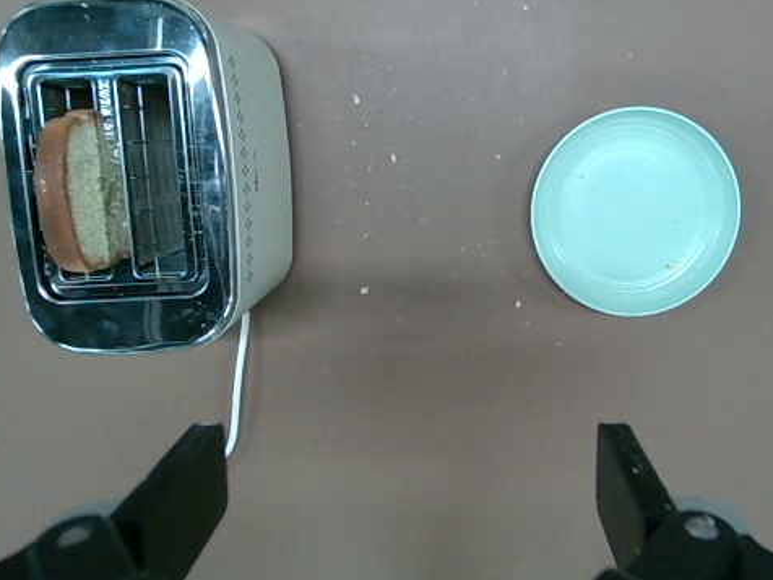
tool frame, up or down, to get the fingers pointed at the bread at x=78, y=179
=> Up
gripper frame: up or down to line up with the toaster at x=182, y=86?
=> Up
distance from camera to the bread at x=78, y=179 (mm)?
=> 391 millimeters
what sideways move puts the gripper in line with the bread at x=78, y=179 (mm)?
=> Left by 225 millimeters
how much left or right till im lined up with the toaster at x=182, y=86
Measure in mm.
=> Left by 170 millimeters
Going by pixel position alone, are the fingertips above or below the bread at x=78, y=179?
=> Below
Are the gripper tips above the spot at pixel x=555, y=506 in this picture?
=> Yes
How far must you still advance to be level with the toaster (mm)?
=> 263 millimeters
